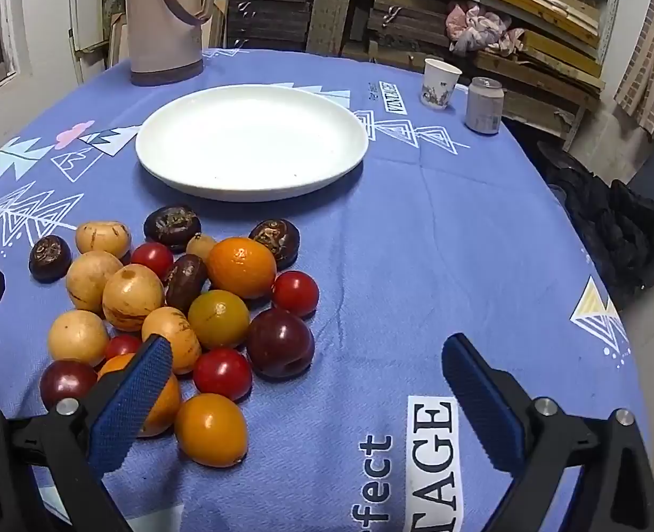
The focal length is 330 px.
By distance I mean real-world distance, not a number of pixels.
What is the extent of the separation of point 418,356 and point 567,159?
5.354 ft

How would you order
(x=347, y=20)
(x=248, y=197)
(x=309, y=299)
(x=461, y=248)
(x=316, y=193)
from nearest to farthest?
(x=309, y=299), (x=248, y=197), (x=461, y=248), (x=316, y=193), (x=347, y=20)

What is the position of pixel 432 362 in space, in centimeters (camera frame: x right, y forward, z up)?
(7.2, 21.0, -6.6)

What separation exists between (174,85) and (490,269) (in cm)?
58.7

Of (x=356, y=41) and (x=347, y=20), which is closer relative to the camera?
(x=347, y=20)

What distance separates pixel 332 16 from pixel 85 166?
1350mm

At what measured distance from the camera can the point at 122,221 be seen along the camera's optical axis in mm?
255

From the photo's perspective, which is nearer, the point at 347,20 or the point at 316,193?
the point at 316,193

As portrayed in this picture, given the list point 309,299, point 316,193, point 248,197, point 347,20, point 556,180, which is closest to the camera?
point 309,299

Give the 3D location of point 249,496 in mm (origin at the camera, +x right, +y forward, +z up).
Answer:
(-38, 138, -122)

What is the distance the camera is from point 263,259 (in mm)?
206

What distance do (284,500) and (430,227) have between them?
0.845 feet

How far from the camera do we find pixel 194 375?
0.16 metres

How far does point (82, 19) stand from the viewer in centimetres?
89.0

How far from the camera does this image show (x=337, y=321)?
0.22 metres

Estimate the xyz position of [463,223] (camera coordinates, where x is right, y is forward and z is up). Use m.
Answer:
(0.141, 0.315, 0.042)

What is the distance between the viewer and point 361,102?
0.50 metres

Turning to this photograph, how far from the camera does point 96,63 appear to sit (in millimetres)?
1136

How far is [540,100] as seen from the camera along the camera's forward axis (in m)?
1.17

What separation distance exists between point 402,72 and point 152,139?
2.018 ft

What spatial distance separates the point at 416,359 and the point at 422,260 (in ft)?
0.31

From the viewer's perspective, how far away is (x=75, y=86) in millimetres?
1075

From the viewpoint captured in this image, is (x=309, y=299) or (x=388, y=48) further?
(x=388, y=48)
